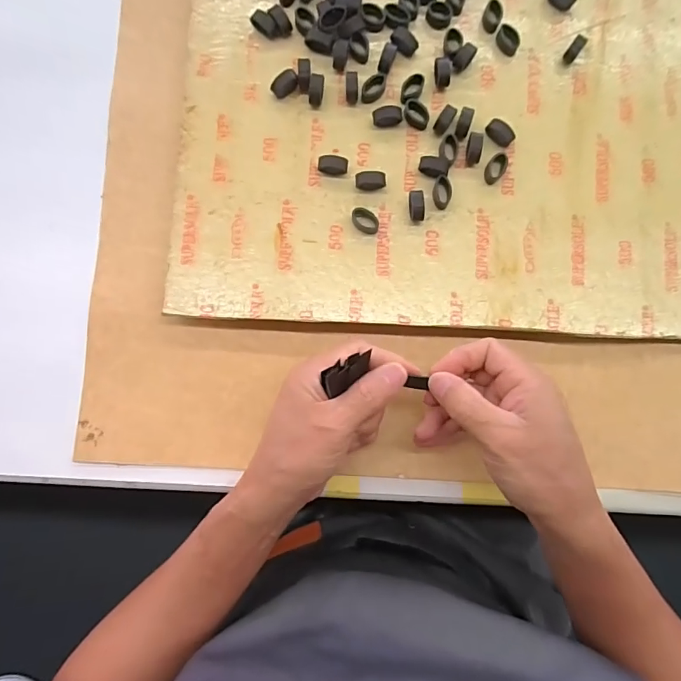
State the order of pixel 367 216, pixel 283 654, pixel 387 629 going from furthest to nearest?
pixel 367 216
pixel 387 629
pixel 283 654

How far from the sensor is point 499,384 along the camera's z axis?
0.967 ft

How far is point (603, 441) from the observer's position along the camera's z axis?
13.76 inches

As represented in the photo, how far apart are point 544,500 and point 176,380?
26.7 centimetres

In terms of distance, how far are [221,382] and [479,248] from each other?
8.68 inches

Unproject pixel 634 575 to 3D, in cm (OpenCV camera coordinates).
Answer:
(17.3, 13.8, 26.9)

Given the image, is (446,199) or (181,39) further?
(181,39)

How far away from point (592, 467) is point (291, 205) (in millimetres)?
301

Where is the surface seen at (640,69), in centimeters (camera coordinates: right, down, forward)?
(23.6, -21.3, 36.6)

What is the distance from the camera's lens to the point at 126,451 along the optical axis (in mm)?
351

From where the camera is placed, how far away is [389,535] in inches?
17.58

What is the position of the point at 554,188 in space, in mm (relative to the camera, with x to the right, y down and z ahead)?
(163, -116, 355)

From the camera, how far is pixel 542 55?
1.190 ft

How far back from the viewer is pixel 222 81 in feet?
1.191

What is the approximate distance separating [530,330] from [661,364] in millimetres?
112

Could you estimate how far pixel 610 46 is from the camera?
0.366 metres

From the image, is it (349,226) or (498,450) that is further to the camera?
(349,226)

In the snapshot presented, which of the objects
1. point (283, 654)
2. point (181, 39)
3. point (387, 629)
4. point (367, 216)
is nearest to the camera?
point (283, 654)

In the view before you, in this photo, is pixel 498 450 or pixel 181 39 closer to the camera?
pixel 498 450

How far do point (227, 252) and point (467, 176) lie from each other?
0.189 m

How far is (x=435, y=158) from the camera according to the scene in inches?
13.59

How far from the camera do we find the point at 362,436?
32.1 centimetres

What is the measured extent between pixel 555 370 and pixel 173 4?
42.2cm
